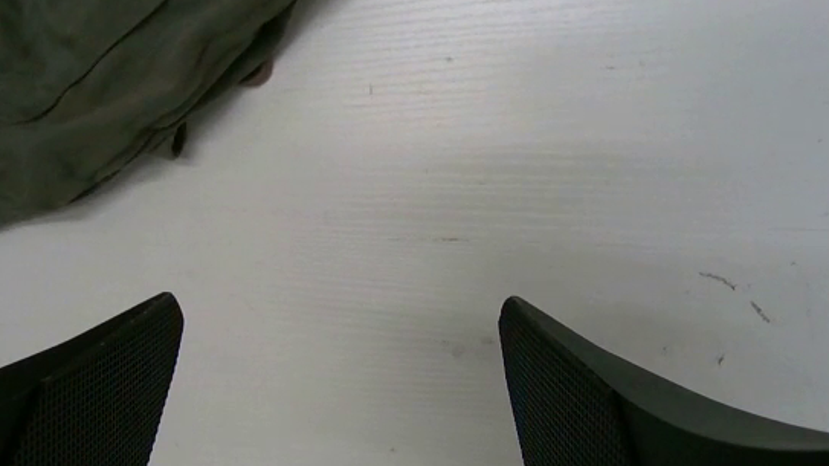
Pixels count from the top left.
From the tips of the fingers, how far is it to the spot at pixel x=41, y=32, in mm? Answer in JSON. -> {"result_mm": 227}
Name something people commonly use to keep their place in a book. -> A bookmark
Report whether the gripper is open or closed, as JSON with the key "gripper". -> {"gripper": "open"}
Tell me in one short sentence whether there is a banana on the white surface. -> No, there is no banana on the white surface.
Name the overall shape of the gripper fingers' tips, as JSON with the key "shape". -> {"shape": "tapered"}
